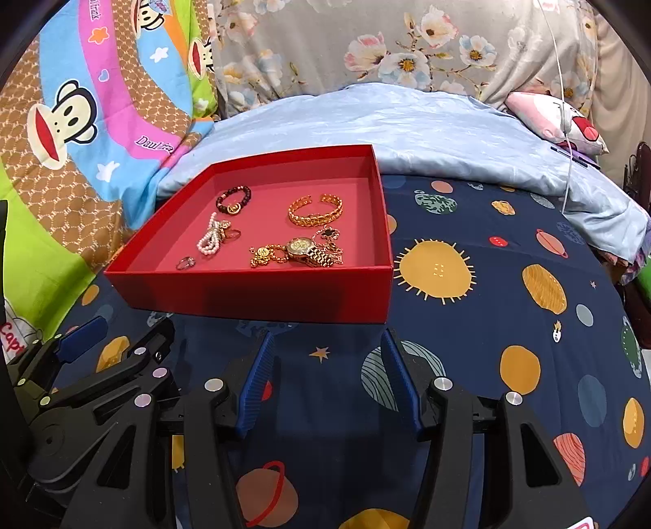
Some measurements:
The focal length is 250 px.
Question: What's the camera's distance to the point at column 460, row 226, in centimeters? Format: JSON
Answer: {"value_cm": 22.9}

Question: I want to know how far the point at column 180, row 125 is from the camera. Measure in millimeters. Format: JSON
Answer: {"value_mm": 488}

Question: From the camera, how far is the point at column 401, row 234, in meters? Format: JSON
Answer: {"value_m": 0.226}

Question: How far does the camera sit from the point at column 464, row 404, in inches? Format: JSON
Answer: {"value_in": 2.5}

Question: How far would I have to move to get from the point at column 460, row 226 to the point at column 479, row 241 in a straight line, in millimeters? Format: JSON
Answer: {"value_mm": 27}

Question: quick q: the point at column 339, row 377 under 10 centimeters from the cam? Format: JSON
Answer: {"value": false}

